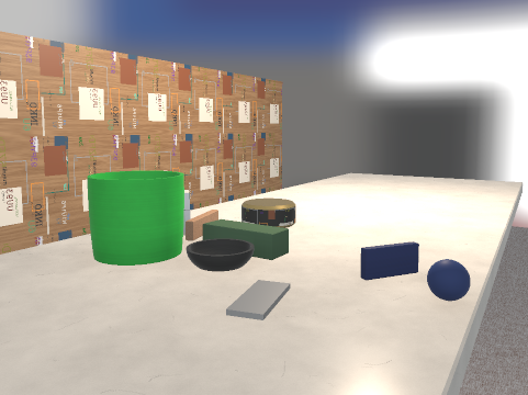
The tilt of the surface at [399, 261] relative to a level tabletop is 90°.
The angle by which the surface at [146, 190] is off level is 90°.
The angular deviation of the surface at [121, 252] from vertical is 5°.
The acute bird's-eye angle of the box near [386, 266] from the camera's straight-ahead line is 68°.
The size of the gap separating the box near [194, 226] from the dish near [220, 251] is 76 millimeters.
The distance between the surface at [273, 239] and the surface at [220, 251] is 66 millimeters.
